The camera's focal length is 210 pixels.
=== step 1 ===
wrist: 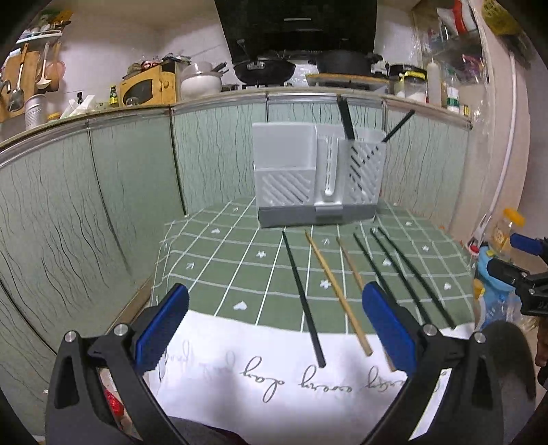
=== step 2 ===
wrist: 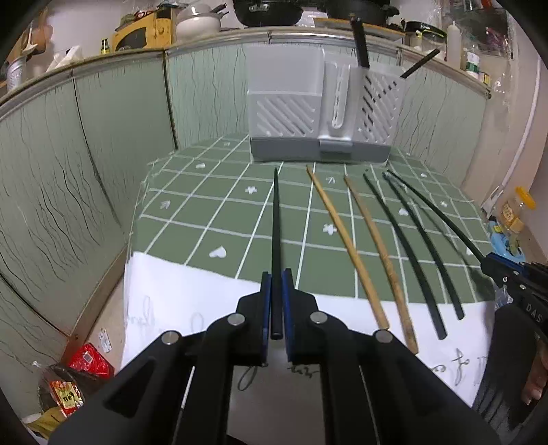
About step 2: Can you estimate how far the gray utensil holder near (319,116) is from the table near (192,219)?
~0.221 metres.

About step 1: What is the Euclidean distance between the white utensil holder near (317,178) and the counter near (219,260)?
~0.212 metres.

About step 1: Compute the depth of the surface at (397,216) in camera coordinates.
~0.426 metres.

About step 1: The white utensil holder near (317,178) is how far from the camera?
~0.354 metres.

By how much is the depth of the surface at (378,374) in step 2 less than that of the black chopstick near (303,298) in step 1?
0.188 metres.

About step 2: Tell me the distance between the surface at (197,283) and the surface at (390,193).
~0.262 metres.

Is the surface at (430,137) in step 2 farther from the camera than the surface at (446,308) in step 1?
Yes.

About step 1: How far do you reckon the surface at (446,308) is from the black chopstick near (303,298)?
~0.199 metres.

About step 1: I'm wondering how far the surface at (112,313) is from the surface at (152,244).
~0.346 metres.

